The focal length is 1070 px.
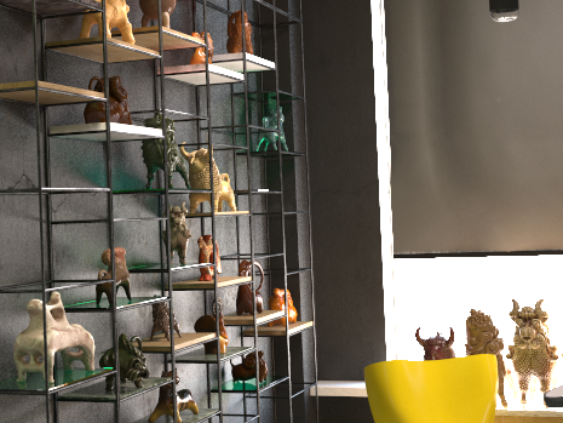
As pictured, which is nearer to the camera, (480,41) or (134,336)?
(134,336)

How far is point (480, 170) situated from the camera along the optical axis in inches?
249

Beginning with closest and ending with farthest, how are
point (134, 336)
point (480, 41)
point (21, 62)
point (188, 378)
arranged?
1. point (21, 62)
2. point (134, 336)
3. point (188, 378)
4. point (480, 41)

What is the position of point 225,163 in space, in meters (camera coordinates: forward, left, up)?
(5.84, 0.31, 0.27)

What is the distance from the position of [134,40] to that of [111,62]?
217mm

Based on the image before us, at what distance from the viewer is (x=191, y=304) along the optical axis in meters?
5.33

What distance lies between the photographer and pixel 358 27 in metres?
6.57

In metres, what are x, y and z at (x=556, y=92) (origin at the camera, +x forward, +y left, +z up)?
(6.20, -1.58, 0.69)

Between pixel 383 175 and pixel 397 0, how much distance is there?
1.07 m

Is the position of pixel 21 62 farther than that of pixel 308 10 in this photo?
No

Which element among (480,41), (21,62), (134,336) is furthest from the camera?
(480,41)

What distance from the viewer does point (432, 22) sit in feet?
21.1

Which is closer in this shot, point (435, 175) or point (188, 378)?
point (188, 378)

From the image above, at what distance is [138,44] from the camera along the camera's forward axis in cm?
479

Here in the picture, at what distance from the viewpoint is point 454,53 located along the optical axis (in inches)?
251

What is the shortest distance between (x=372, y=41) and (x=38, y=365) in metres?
3.55

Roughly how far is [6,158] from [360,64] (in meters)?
3.20

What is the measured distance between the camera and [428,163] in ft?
21.1

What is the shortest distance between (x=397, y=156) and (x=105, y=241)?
251cm

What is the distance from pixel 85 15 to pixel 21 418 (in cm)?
156

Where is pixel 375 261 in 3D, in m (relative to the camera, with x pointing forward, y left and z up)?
(6.55, -0.57, -0.30)

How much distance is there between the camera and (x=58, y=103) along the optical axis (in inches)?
159

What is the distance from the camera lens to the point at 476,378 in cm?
515
